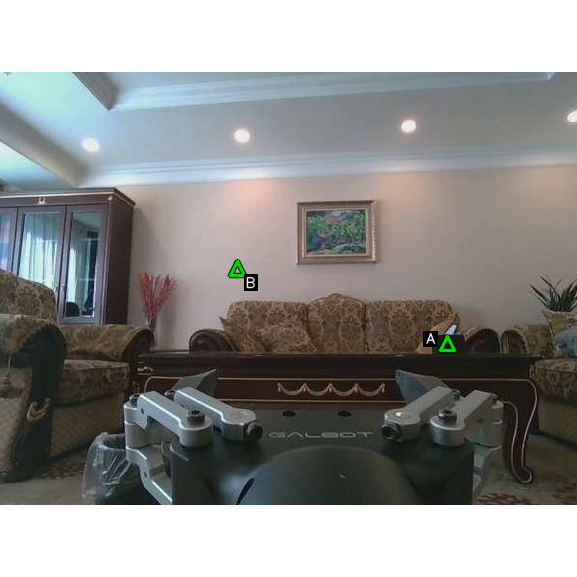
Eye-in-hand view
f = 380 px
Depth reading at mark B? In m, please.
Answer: 3.90 m
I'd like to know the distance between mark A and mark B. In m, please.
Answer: 2.54 m
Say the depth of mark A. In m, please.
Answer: 1.74 m
